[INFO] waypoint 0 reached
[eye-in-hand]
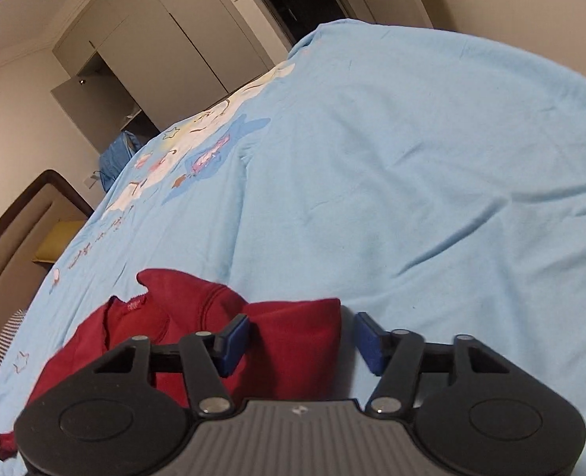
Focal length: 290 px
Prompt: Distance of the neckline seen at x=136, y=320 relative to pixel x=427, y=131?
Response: 346mm

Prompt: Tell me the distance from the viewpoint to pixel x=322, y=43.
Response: 766mm

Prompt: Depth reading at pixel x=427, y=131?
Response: 223mm

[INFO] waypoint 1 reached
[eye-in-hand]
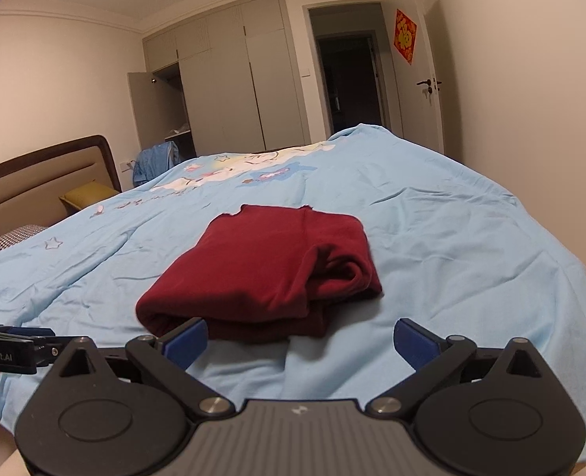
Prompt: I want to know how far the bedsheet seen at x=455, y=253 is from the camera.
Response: 316mm

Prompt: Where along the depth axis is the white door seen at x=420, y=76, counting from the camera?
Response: 2032mm

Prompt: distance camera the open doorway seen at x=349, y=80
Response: 3925mm

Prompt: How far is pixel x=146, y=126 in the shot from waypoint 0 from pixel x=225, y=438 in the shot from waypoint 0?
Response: 3269mm

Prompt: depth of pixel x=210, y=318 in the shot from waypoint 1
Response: 263mm

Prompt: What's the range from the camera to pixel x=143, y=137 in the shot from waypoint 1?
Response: 2872mm

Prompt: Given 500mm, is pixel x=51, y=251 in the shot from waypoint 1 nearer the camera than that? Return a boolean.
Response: false

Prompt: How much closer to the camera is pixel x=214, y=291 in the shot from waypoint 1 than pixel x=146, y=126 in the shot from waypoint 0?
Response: 2405mm

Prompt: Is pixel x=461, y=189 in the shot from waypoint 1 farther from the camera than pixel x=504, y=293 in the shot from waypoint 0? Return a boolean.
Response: true

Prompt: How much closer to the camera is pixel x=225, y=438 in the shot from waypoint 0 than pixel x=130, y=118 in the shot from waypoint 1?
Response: 2632mm

